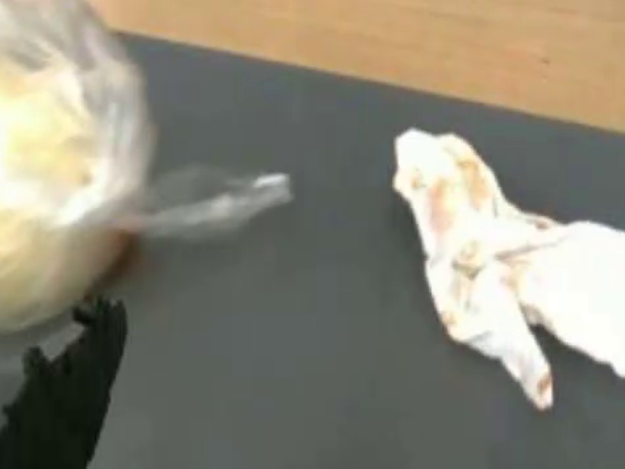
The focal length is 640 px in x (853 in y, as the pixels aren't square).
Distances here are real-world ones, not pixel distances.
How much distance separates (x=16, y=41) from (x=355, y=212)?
0.399ft

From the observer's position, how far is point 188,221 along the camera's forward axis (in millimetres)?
235

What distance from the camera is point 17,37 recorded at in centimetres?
20.2

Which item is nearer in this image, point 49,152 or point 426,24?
point 49,152

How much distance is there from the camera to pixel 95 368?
0.12m

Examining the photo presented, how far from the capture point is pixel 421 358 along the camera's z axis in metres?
0.21

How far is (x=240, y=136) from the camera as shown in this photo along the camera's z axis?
0.27 meters

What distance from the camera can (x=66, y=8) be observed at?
21.7 centimetres

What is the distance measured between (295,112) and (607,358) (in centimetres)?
14.9

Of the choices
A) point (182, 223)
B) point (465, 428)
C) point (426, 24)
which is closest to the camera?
point (465, 428)

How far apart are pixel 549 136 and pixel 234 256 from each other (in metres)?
0.15

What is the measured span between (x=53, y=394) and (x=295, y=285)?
128 millimetres

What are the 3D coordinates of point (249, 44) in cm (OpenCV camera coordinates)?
(-3.3, -7.6, 35.8)

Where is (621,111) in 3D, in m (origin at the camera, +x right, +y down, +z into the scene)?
(0.154, -0.045, 0.315)

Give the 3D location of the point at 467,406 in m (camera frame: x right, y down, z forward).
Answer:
(0.049, 0.041, 0.196)

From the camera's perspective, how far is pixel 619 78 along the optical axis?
33.4 cm

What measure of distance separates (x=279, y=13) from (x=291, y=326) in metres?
0.20

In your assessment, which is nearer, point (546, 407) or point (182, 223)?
point (546, 407)

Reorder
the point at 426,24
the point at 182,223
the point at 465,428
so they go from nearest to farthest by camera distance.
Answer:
the point at 465,428, the point at 182,223, the point at 426,24

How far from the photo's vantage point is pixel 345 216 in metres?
0.25

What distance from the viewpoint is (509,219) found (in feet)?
0.74

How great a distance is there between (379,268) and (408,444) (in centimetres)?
5.8

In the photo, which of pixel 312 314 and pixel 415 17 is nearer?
pixel 312 314
